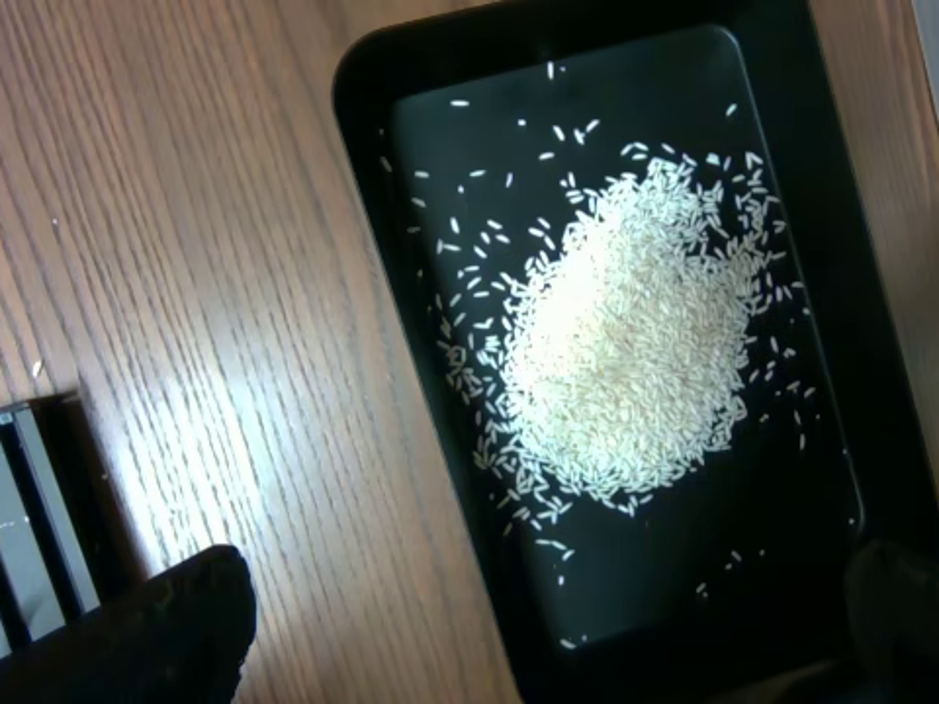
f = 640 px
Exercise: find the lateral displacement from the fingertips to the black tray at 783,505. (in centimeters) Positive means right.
10.9
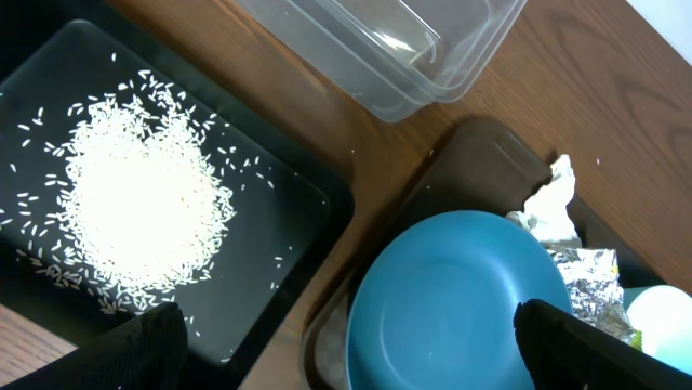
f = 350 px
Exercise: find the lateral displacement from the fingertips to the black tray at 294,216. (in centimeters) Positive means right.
-4.4
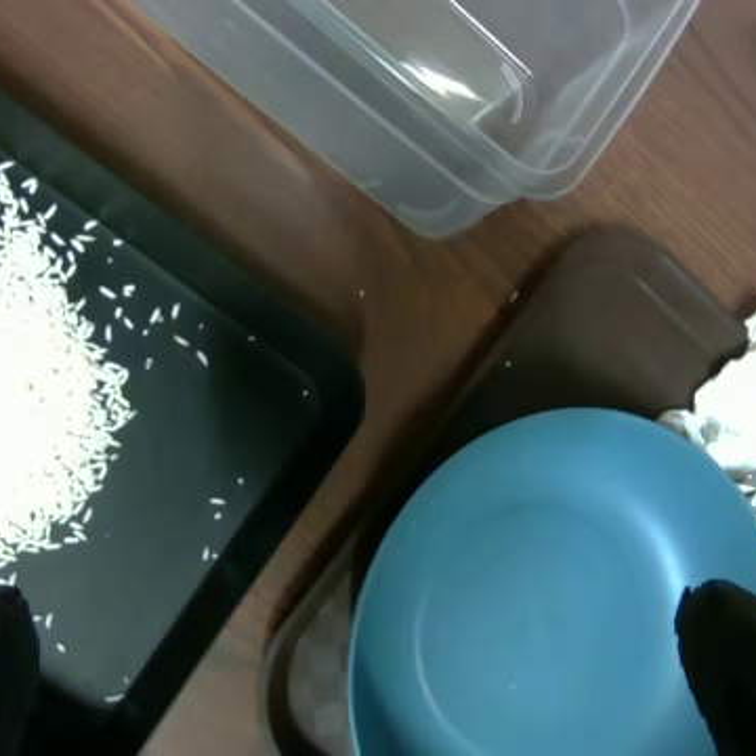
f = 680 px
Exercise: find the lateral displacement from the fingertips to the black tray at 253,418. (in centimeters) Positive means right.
-4.3
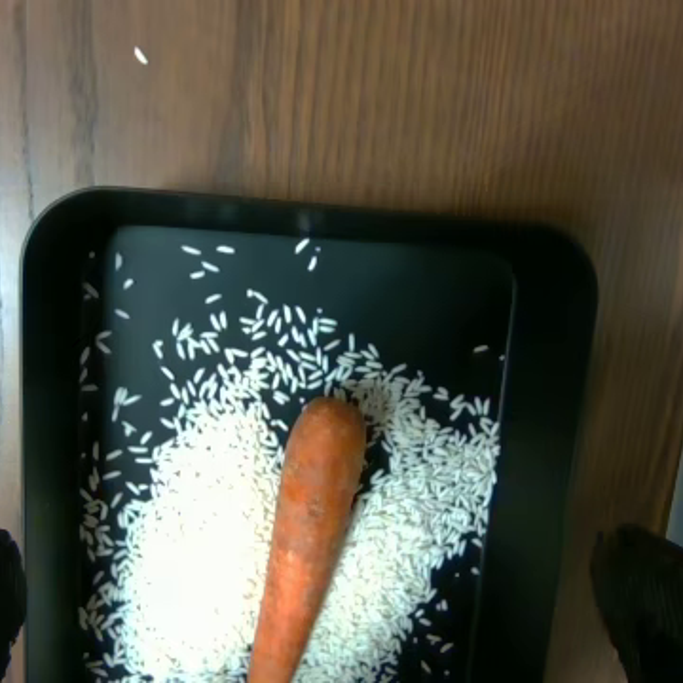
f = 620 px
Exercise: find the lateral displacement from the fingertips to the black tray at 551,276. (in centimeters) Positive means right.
9.1
